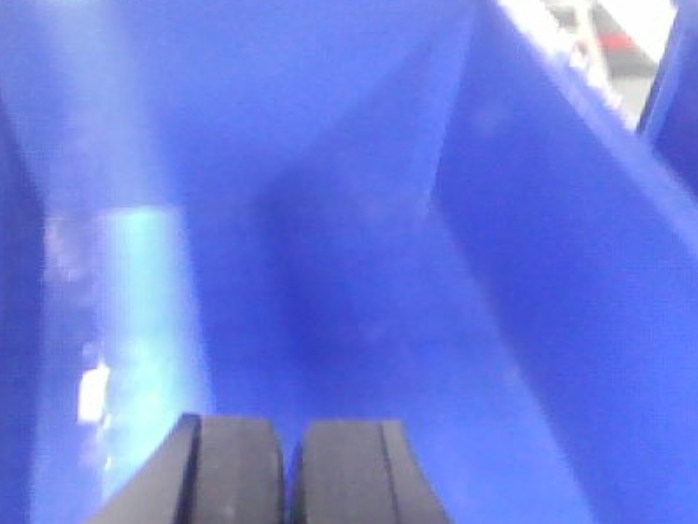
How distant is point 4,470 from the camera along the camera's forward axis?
1.441ft

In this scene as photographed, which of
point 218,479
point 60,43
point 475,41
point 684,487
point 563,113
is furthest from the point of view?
point 475,41

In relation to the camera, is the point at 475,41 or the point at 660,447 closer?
the point at 660,447

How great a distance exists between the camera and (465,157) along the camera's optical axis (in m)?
0.605

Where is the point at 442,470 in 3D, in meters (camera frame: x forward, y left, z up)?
(0.478, -0.050, -0.114)

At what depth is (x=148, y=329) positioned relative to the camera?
1.758 ft

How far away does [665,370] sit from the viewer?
402 mm

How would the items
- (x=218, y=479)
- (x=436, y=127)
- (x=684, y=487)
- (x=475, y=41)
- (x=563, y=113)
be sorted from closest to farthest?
(x=218, y=479)
(x=684, y=487)
(x=563, y=113)
(x=475, y=41)
(x=436, y=127)

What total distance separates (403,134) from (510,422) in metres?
0.226

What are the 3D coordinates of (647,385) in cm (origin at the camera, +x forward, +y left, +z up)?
(41.6, -13.7, -5.8)

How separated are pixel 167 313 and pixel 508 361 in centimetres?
21.6

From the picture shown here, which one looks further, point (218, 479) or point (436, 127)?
point (436, 127)

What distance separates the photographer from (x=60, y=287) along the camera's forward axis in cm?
55.4

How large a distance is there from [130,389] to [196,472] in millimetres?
412

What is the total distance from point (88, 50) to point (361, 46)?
17.6 centimetres

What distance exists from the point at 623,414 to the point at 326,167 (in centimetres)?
28.4

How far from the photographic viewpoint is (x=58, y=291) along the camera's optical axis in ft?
1.809

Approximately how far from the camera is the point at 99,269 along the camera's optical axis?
57.1cm

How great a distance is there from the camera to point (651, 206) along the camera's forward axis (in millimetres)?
407

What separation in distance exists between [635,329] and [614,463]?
7.1 cm

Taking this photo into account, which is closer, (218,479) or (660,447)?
(218,479)

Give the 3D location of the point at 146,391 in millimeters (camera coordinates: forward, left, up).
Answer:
(499, 119, -76)

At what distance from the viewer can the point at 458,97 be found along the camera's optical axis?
0.608 m
